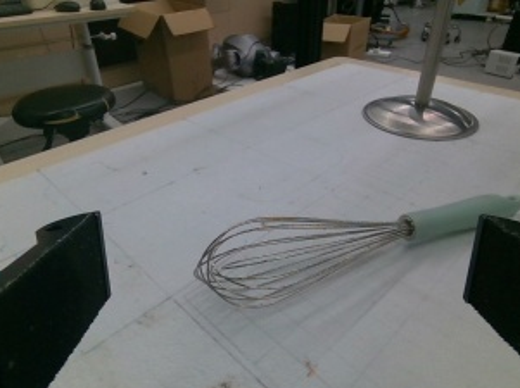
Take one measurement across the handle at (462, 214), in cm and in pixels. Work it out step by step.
Actual size ≈ 2.3 cm
Edge pixels: (460, 202), (466, 229)
Apparent size = √((466 - 460)² + (229 - 202)²) = 28 px
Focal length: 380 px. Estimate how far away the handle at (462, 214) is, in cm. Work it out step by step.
Distance = focal length · actual size / apparent size = 380 · 2.3 / 28 = 31.2 cm
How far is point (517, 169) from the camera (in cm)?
40.0
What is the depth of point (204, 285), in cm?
27.6
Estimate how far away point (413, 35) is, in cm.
365.6
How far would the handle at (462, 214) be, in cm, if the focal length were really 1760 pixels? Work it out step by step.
Distance = focal length · actual size / apparent size = 1760 · 2.3 / 28 = 144.6 cm
